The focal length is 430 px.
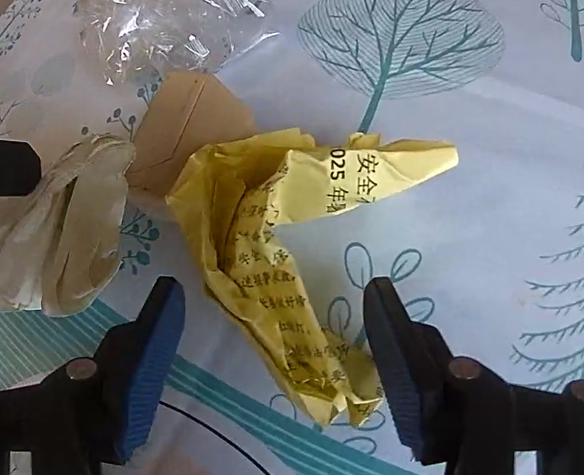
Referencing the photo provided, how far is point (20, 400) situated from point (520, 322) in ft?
0.462

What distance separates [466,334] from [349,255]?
1.91 inches

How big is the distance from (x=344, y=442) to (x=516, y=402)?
6.7 centimetres

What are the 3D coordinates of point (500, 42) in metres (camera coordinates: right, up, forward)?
(0.096, 0.084, 0.163)

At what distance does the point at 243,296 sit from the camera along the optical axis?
118mm

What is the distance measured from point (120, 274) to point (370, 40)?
149 millimetres

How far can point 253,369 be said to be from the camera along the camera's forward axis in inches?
5.57

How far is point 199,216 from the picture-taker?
0.126 metres

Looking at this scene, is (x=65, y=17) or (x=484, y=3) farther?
(x=65, y=17)

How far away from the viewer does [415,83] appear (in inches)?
6.52

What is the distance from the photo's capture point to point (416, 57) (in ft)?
0.555

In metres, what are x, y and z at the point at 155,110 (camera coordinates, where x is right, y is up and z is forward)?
(-0.055, 0.050, 0.160)

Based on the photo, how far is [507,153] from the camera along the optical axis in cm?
14.6

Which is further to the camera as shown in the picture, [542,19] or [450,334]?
[542,19]

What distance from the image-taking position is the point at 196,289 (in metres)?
0.156

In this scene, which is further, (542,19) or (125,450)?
(542,19)

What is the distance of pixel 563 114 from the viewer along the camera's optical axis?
14.5cm
